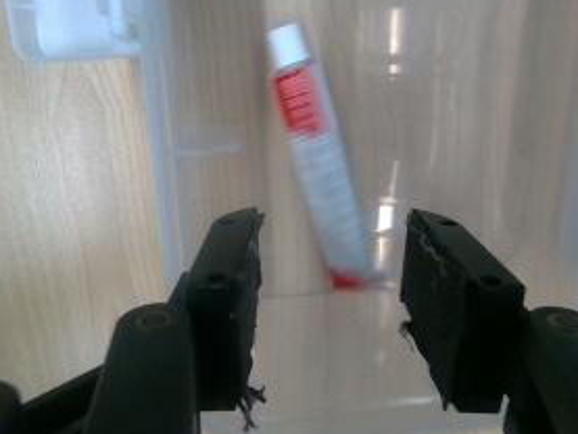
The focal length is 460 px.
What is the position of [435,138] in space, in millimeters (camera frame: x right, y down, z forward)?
(75, -40, 234)

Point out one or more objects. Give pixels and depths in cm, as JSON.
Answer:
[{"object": "tube", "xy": [320, 155], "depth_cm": 21.1}]

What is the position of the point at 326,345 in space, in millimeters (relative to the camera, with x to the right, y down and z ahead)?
(21, 73, 257)

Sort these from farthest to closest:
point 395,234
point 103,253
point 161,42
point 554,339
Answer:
1. point 395,234
2. point 103,253
3. point 161,42
4. point 554,339

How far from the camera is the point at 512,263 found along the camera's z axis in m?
0.261

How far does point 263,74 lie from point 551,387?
0.183 meters

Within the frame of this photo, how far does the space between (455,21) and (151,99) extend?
0.488ft

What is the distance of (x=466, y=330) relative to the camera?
0.075 meters

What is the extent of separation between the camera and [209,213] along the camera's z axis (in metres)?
0.227

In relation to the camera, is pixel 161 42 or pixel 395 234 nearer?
pixel 161 42

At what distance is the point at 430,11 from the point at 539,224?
13.2cm

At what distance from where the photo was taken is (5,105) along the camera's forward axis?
0.200 metres

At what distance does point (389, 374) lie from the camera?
0.269 meters

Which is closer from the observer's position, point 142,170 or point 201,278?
point 201,278

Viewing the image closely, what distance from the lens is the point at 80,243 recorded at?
0.221 meters

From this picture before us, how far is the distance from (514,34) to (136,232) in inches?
8.29

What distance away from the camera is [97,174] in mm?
214

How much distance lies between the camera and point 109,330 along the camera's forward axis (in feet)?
0.774
